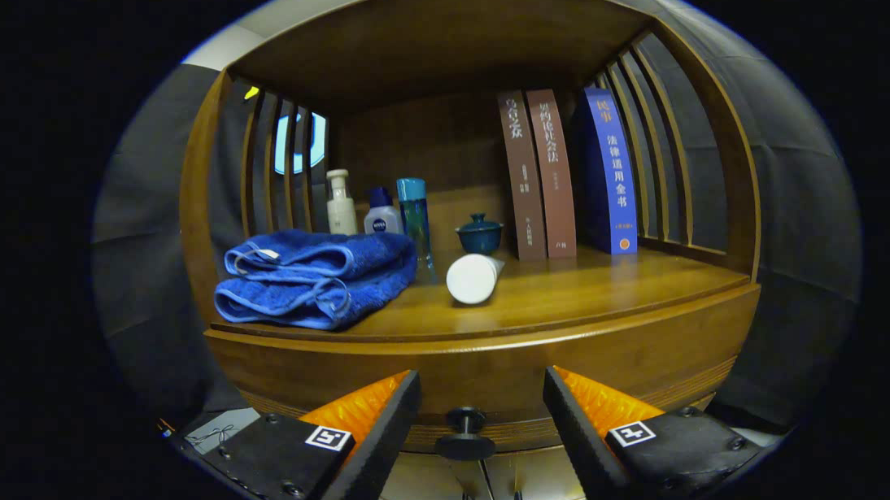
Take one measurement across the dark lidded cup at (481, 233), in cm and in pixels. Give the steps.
Real size ≈ 6.4 cm
Edges: (456, 231), (501, 236)
Apparent size = sqrt((501 - 456)^2 + (236 - 231)^2) = 45 px
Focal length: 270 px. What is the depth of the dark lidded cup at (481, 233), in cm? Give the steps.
Depth = focal length * real size / apparent size = 270 * 6.4 / 45 = 38.4 cm
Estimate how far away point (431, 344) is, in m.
0.15
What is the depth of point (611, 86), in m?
0.29
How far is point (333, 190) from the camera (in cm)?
35.5
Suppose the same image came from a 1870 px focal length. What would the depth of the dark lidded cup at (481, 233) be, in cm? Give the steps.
Depth = focal length * real size / apparent size = 1870 * 6.4 / 45 = 266.0 cm
